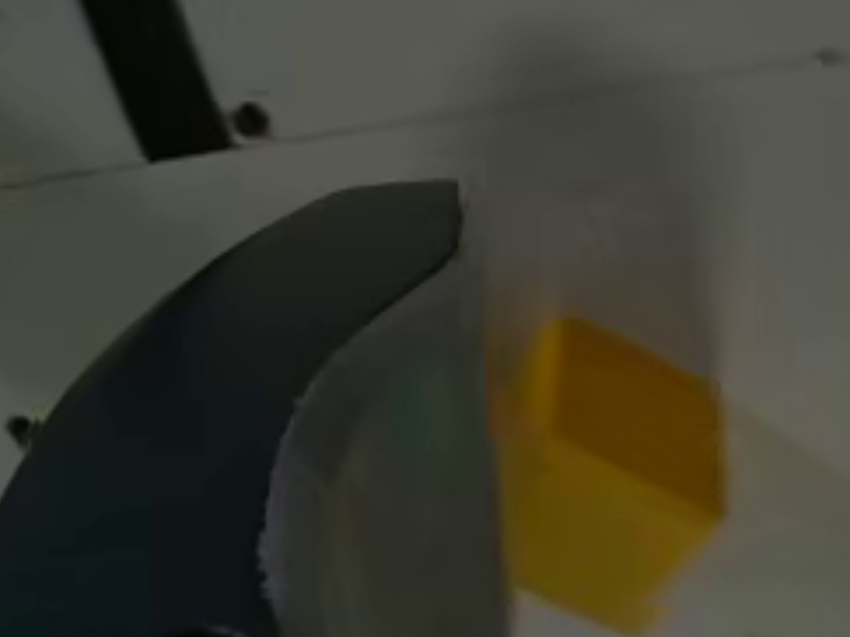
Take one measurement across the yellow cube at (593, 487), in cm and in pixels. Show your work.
Physical size ~ 5.7 cm
Endpoints: (539, 596), (660, 355)
Size in pixels = sqrt((660 - 539)**2 + (596 - 355)**2) = 270 px
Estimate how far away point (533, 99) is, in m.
0.26
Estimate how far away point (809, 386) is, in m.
0.29
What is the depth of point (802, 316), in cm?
28.3
